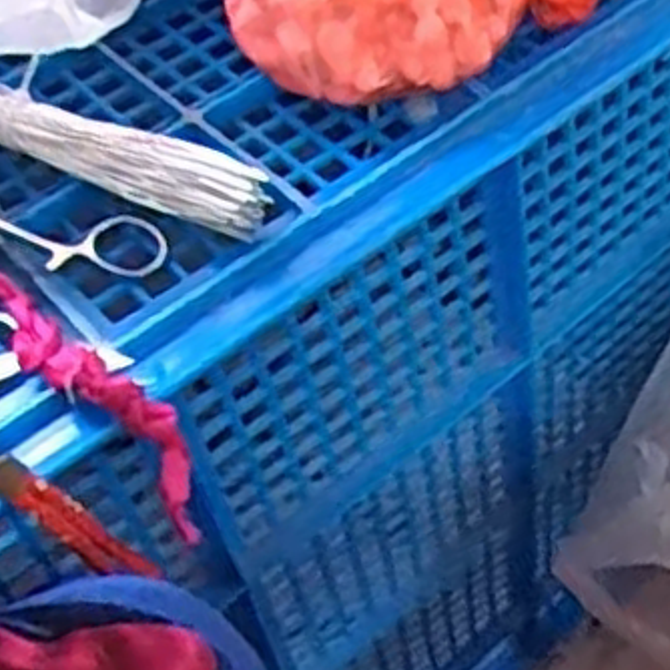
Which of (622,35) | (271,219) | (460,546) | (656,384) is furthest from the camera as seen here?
(460,546)

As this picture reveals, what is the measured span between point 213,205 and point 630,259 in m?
0.26

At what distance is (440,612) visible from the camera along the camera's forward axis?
740 millimetres

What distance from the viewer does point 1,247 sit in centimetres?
48.9

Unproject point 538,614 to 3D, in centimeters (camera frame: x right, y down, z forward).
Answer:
(14.1, 19.3, 84.6)

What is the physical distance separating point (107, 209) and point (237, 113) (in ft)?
0.27

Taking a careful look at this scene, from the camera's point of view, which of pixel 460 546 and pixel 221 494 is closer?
pixel 221 494

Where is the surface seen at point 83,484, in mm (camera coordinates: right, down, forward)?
(-93, 56, 481)

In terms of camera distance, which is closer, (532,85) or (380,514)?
(532,85)

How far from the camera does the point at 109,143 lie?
1.638ft

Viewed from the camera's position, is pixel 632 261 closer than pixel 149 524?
No

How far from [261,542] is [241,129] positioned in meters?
0.18

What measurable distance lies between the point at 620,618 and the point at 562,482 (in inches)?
3.64

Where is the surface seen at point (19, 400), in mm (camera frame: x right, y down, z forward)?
(-108, 22, 446)

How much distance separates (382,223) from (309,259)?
32 millimetres

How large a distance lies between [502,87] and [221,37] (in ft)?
0.47

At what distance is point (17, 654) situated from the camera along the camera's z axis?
0.32 meters

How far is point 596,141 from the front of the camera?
55.8 cm

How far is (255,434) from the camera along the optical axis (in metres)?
0.52

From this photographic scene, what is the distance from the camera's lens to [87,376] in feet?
1.41

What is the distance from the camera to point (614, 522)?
0.62 m

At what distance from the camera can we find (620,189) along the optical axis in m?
0.60

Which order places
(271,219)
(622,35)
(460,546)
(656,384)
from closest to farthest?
(271,219)
(622,35)
(656,384)
(460,546)
